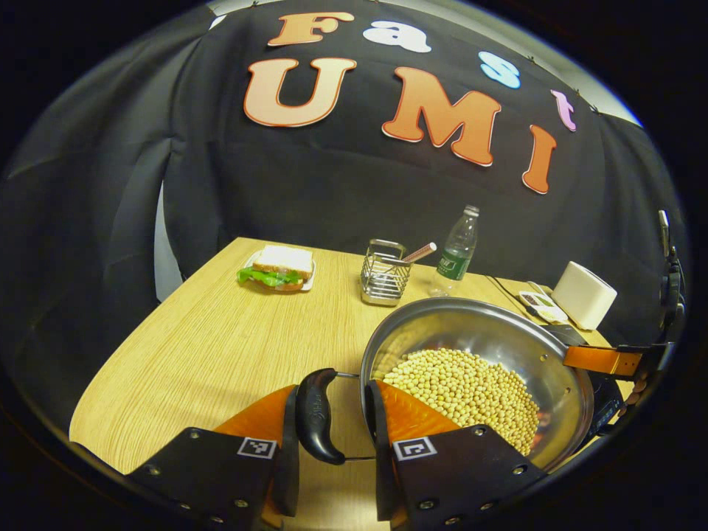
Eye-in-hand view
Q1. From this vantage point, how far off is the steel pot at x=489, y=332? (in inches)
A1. 10.4 inches

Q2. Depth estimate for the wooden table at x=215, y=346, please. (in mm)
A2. 241 millimetres

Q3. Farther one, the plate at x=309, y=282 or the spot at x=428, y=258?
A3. the spot at x=428, y=258

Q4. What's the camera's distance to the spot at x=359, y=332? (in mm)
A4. 348 millimetres

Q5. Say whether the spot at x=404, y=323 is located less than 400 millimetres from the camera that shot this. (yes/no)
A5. yes

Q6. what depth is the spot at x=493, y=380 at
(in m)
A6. 0.217 metres

